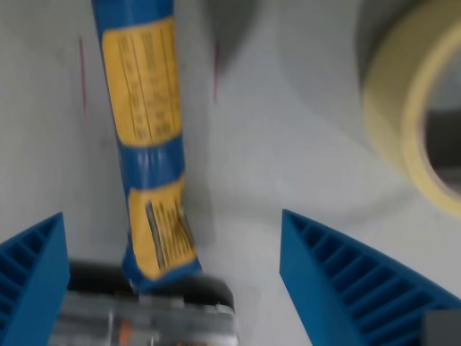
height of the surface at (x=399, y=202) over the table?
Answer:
Its height is 0 mm.
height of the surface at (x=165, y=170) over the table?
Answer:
It's 33 mm up.
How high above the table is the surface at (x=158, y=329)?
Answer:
Its height is 19 mm.
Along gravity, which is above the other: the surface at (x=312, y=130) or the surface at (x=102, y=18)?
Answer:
It's the surface at (x=102, y=18).
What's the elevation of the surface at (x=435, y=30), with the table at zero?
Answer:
It's 40 mm up.
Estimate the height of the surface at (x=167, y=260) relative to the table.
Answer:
Its height is 29 mm.
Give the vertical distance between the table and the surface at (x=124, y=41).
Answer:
Its height is 35 mm.
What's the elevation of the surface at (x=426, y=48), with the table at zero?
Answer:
It's 45 mm up.
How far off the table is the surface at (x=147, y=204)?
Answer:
Its height is 33 mm.
